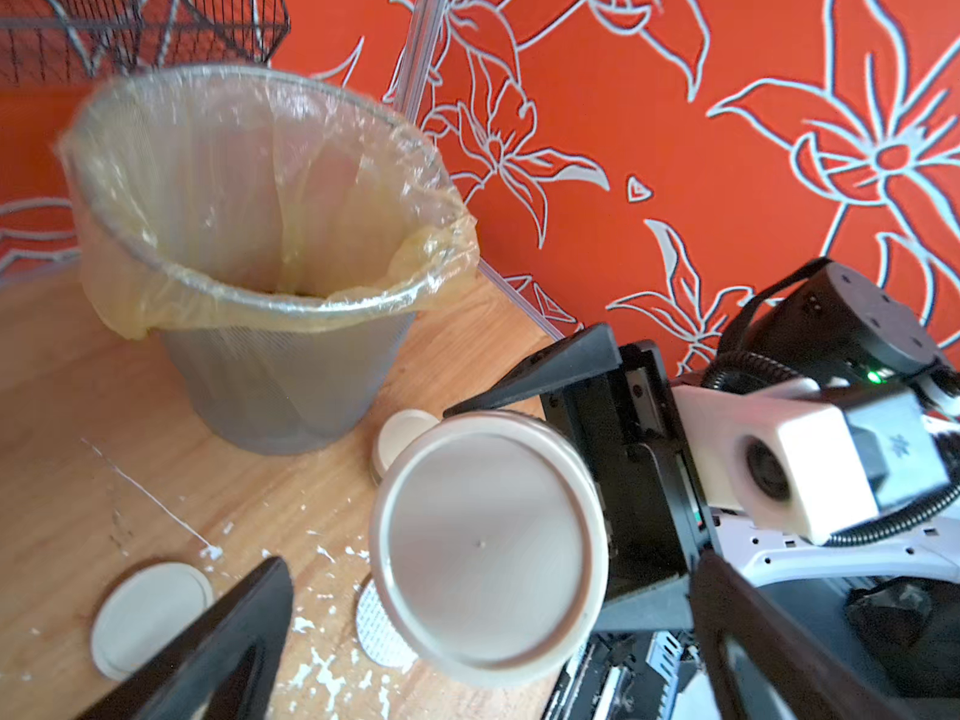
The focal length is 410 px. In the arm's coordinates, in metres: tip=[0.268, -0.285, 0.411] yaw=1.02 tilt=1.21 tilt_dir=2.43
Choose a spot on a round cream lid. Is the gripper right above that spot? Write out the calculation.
Round cream lid: at (487, 518)
Going straight down, the gripper lands at: (431, 610)
Offset right in the picture ≈ 0.009 m
Offset up in the picture ≈ 0.021 m
Picture right, in the arm's axes = (cos(yaw), sin(yaw)) = (cos(1.02), sin(1.02)) = (0.523, 0.852)
Picture up, in the arm's axes = (-sin(yaw), cos(yaw)) = (-0.852, 0.523)
Move = offset right × picture right + offset up × picture up = 0.009 × (0.523, 0.852) + 0.021 × (-0.852, 0.523) = (-0.013, 0.019) m
Target = tip + move = (0.268, -0.285) + (-0.013, 0.019) = (0.255, -0.266) m
Length of the move = √((-0.013)² + 0.019²) = 0.023 m
Lined up (within 0.02 m)? 0.023 ≥ 0.02, so no
